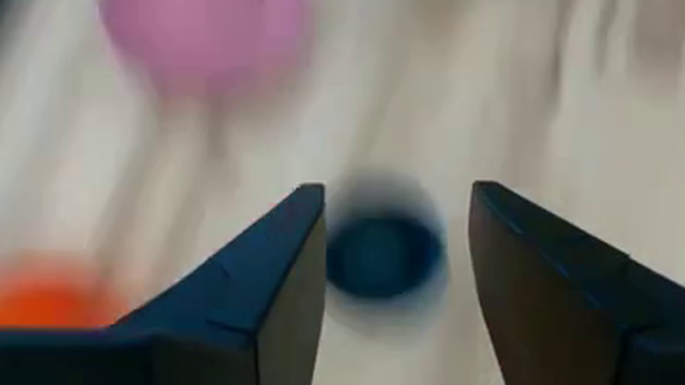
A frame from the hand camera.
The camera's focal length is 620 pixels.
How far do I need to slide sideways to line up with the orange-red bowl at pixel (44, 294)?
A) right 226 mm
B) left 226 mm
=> B
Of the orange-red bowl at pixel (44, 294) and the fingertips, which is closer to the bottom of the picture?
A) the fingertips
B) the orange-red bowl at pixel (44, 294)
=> B
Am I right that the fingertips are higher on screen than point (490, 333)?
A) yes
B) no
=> A
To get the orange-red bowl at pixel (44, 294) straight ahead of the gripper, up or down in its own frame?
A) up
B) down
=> B
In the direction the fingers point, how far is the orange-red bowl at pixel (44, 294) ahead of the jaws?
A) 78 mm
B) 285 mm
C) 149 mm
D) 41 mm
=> B
